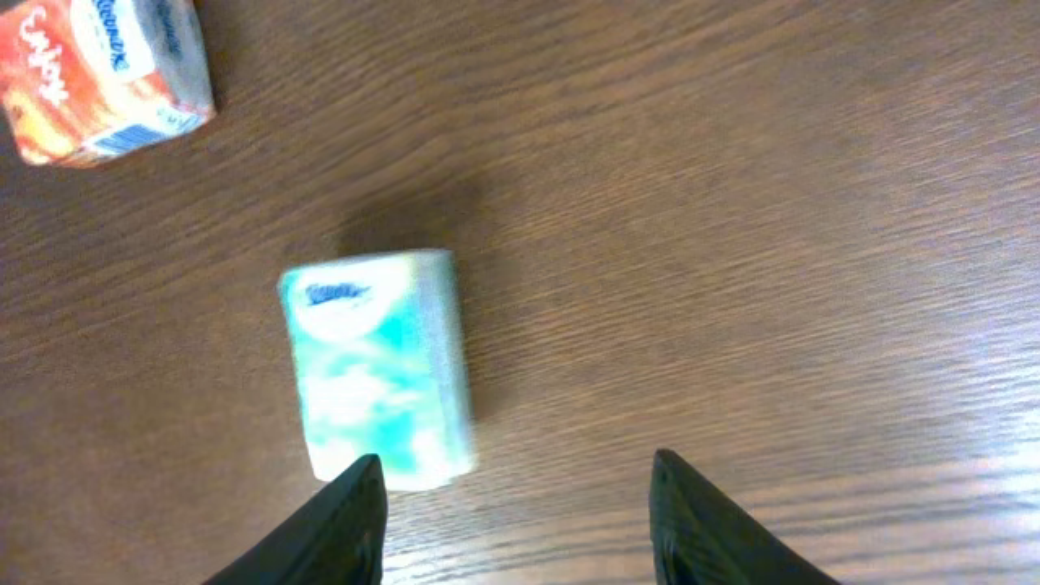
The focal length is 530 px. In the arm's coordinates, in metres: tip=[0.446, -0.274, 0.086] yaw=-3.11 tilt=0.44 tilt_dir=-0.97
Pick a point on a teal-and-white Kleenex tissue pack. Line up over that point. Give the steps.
Teal-and-white Kleenex tissue pack: at (369, 306)
Spot straight below the gripper: (580, 369)
Gap right in the image ≈ -0.057 m
Gap up in the image ≈ 0.024 m
Image right, in the arm's axes = (cos(yaw), sin(yaw)) = (cos(-3.11), sin(-3.11)) = (-1.000, -0.032)
Image up, in the arm's axes = (-sin(yaw), cos(yaw)) = (0.032, -1.000)
Move = gap right × image right + gap up × image up = -0.057 × (-1.000, -0.032) + 0.024 × (0.032, -1.000) = (0.058, -0.022) m
Goal = tip + move = (0.446, -0.274) + (0.058, -0.022) = (0.504, -0.296) m
Length of the move = √(0.058² + (-0.022)²) = 0.062 m
Lined up already (within 0.02 m)? 0.062 ≥ 0.02, so no
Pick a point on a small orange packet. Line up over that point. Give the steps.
Small orange packet: at (106, 91)
Spot straight below the gripper: (580, 369)
Gap right in the image ≈ -0.163 m
Gap up in the image ≈ 0.094 m
Image right, in the arm's axes = (cos(yaw), sin(yaw)) = (cos(-3.11), sin(-3.11)) = (-1.000, -0.032)
Image up, in the arm's axes = (-sin(yaw), cos(yaw)) = (0.032, -1.000)
Move = gap right × image right + gap up × image up = -0.163 × (-1.000, -0.032) + 0.094 × (0.032, -1.000) = (0.166, -0.089) m
Goal = tip + move = (0.446, -0.274) + (0.166, -0.089) = (0.612, -0.363) m
Length of the move = √(0.166² + (-0.089)²) = 0.188 m
Lined up already (within 0.02 m)? 0.188 ≥ 0.02, so no
